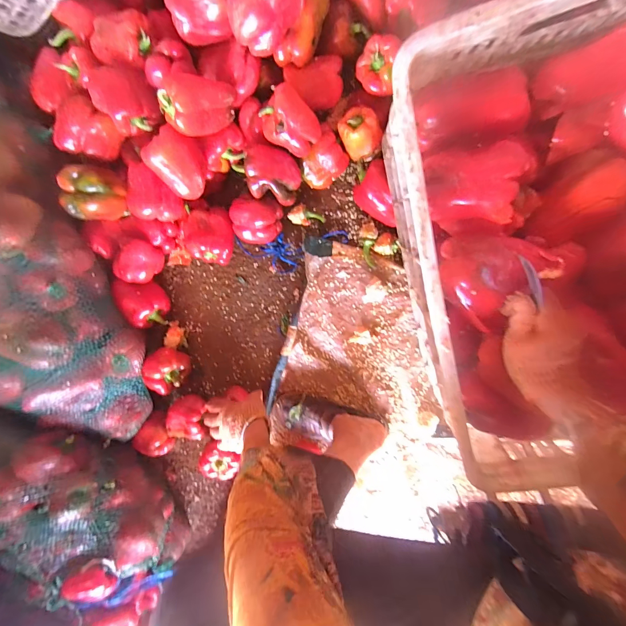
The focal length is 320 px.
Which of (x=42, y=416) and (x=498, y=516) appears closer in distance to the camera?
(x=498, y=516)

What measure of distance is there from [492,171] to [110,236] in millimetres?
690

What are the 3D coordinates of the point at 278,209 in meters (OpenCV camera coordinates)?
(-0.067, -0.205, 0.642)

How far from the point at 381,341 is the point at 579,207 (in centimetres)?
38.5

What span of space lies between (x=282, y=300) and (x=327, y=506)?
0.39m

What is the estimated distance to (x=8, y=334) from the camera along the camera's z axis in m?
0.54

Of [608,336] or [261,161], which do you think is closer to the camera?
[608,336]

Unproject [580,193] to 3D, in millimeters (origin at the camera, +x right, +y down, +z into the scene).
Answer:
(315, -141, 382)

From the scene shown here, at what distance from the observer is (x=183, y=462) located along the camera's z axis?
76.0cm

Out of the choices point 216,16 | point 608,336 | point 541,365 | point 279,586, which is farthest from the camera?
point 216,16

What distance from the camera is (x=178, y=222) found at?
26.80 inches

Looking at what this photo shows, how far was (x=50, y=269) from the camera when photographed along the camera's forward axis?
0.56m

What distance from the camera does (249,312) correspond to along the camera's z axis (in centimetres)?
71.6

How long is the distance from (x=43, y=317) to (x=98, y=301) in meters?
0.11

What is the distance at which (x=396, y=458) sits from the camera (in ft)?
2.25

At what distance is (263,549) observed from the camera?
0.29 meters

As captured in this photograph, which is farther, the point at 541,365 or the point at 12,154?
the point at 12,154

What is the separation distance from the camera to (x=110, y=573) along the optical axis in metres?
0.58

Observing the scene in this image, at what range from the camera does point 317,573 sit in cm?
29.8

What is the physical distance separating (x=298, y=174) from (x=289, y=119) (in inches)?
3.68

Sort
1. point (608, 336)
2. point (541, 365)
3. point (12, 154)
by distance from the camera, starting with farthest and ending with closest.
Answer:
1. point (12, 154)
2. point (608, 336)
3. point (541, 365)

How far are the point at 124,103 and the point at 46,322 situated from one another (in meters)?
0.39

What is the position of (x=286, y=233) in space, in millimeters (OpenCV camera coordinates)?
(-55, -166, 681)
